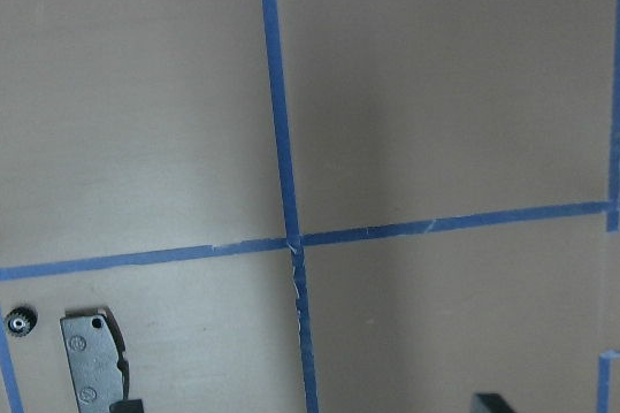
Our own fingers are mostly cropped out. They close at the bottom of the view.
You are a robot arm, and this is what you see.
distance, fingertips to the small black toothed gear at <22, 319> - 0.32 meters
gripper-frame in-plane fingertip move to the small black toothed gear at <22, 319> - 0.20 meters to the left / 0.05 meters down
